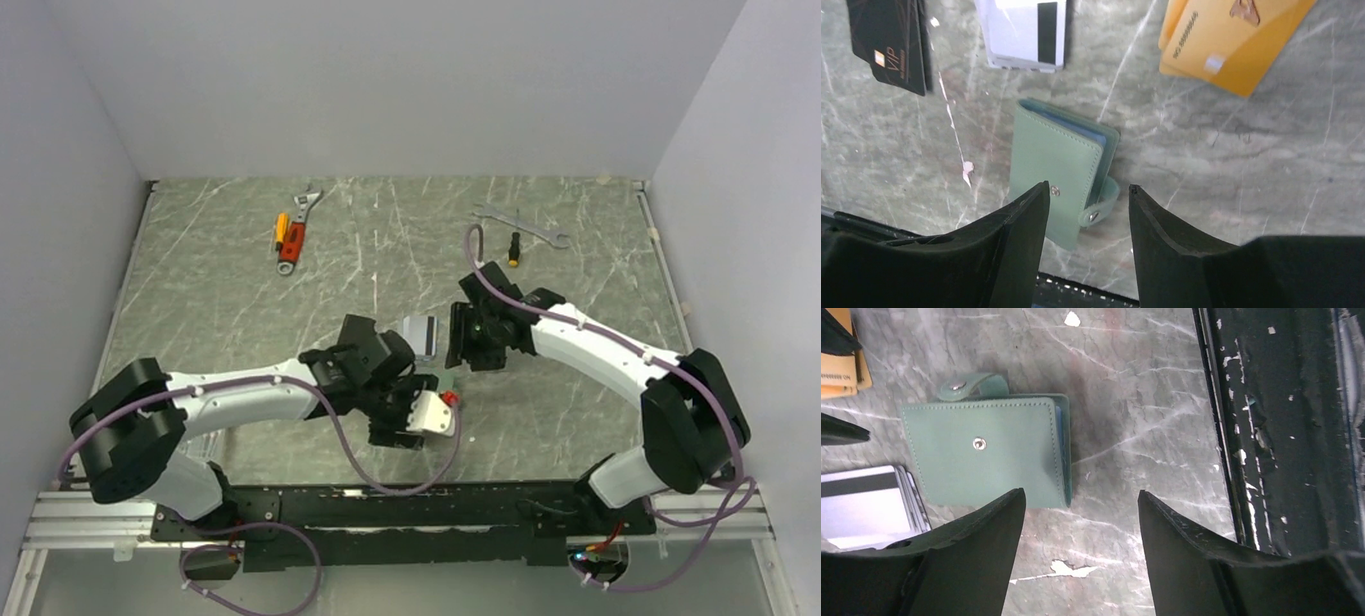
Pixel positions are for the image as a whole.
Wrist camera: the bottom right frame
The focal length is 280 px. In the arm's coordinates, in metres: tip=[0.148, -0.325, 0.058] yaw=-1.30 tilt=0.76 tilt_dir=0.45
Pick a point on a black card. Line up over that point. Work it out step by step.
Black card: pixel (861, 485)
Where the gripper would land: (1095, 479)
Error right in the picture ≈ -0.185 m
Error up in the picture ≈ -0.010 m
Picture right, in the arm's axes = (cos(yaw), sin(yaw)) = (cos(-1.30), sin(-1.30)) = (0.267, -0.964)
Picture up, in the arm's axes = (-sin(yaw), cos(yaw)) = (0.964, 0.267)
Move = error right × picture right + error up × picture up = -0.185 × (0.267, -0.964) + (-0.010) × (0.964, 0.267) = (-0.059, 0.176) m
Goal = tip + move = (0.148, -0.325) + (-0.059, 0.176) = (0.089, -0.149) m
Distance to move = √((-0.059)² + 0.176²) = 0.186 m
Lined up already (within 0.02 m)? 0.186 ≥ 0.02, so no
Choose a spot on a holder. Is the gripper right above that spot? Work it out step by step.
Holder: pixel (988, 452)
Where the gripper would land: (1095, 479)
Error right in the picture ≈ -0.067 m
Error up in the picture ≈ 0.020 m
Picture right, in the arm's axes = (cos(yaw), sin(yaw)) = (cos(-1.30), sin(-1.30)) = (0.267, -0.964)
Picture up, in the arm's axes = (-sin(yaw), cos(yaw)) = (0.964, 0.267)
Move = error right × picture right + error up × picture up = -0.067 × (0.267, -0.964) + 0.020 × (0.964, 0.267) = (0.001, 0.070) m
Goal = tip + move = (0.148, -0.325) + (0.001, 0.070) = (0.149, -0.255) m
Distance to move = √(0.001² + 0.070²) = 0.070 m
Lined up (within 0.02 m)? 0.070 ≥ 0.02, so no
